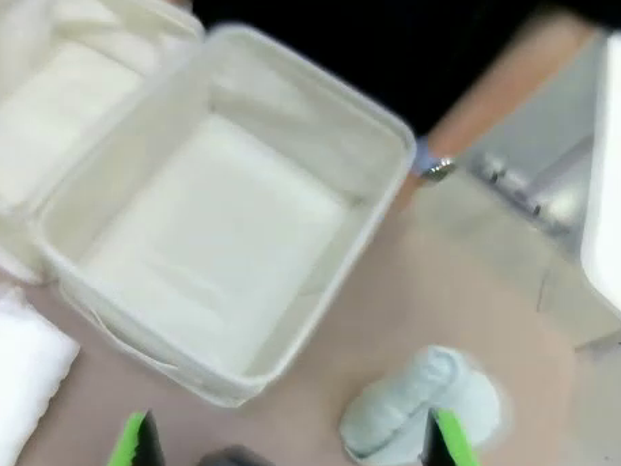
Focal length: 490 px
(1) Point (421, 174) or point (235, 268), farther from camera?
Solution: Point (421, 174).
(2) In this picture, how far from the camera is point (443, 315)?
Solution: 54.5 centimetres.
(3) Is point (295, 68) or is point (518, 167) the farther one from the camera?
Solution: Point (518, 167).
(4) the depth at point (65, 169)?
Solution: 35.1 centimetres.
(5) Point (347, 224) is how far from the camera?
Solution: 52.3 centimetres.
